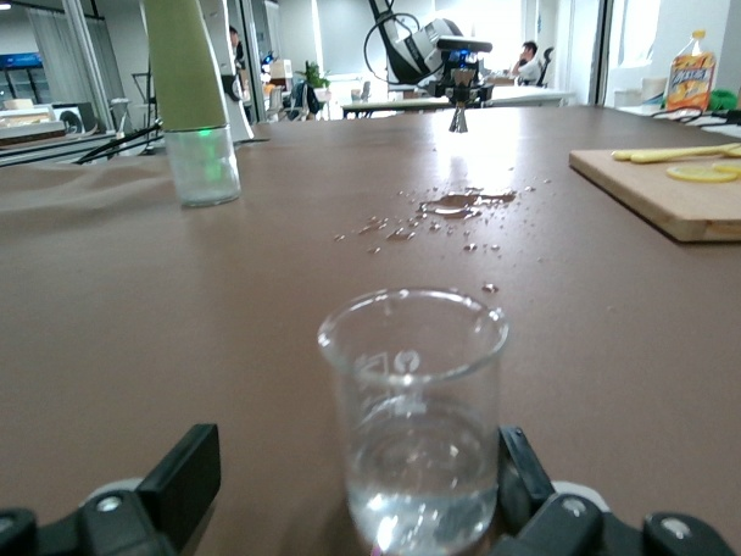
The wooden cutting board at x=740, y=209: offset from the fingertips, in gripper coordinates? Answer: Move the gripper 10.6 in to the right, 3.1 in up and 7.5 in forward.
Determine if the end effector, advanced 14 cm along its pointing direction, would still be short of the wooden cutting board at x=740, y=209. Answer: yes
